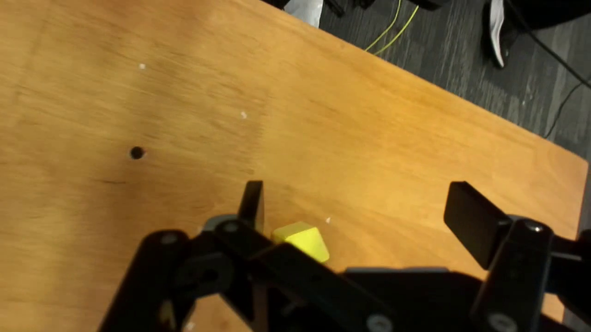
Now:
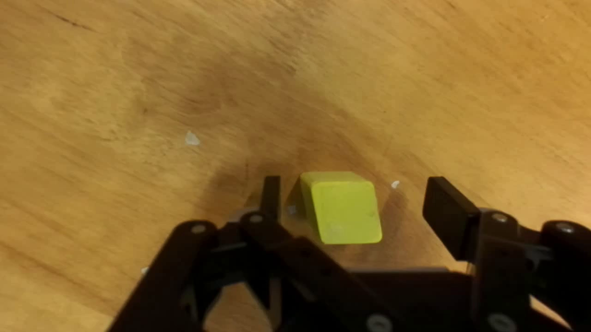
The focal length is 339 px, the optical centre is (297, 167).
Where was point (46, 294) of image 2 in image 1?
out of view
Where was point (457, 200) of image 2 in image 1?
on the gripper
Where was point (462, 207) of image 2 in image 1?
on the gripper
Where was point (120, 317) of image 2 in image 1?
on the gripper
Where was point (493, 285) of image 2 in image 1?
on the gripper
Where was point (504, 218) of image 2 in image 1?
on the gripper
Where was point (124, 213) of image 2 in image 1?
hidden
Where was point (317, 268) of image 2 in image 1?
on the gripper
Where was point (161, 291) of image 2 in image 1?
on the gripper
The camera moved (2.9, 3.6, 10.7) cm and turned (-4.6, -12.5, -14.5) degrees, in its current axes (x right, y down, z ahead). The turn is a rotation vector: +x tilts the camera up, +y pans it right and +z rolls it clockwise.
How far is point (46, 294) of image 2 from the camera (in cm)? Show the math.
Same point in image 1: out of view, so can't triangulate
Depth by eye: about 18.4 cm
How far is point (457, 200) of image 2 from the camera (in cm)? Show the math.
Same point in image 1: it moves with the camera, so can't triangulate
Depth by eye: about 13.6 cm
